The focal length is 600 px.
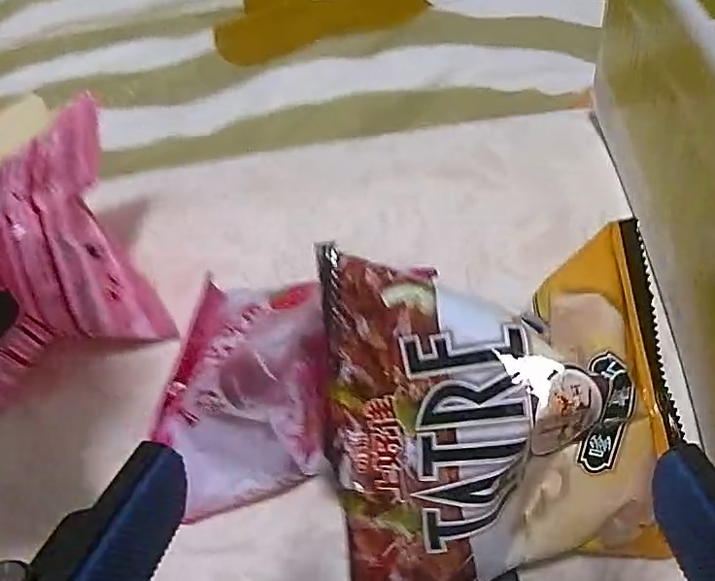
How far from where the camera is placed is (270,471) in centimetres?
18.6

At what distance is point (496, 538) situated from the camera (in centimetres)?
14.8

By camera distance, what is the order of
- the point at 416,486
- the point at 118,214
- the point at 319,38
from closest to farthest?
the point at 416,486 → the point at 118,214 → the point at 319,38

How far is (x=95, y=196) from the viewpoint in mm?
304

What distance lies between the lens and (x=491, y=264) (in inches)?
9.81

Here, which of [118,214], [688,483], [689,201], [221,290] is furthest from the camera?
[118,214]

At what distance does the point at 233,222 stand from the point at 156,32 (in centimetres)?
53.6

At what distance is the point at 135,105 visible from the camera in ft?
2.021

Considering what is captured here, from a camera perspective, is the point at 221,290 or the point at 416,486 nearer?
the point at 416,486

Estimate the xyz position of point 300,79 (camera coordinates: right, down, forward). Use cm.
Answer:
(-6.1, -21.5, 58.2)

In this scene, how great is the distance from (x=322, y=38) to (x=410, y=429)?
0.554 metres

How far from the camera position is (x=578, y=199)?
10.36 inches

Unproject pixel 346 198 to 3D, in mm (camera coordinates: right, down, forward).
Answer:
(-5, -43, 277)

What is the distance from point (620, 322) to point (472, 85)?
44.9 centimetres

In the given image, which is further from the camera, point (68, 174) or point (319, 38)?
point (319, 38)

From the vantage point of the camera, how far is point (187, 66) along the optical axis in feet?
2.085

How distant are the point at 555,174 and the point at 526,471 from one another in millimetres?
172

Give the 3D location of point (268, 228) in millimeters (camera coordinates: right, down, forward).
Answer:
(-41, -28, 273)

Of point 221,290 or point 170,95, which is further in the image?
point 170,95

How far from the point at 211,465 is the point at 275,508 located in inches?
1.13

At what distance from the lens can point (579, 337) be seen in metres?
0.150

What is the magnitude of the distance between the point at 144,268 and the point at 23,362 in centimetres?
7.3

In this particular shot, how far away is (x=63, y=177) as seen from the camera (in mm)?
225
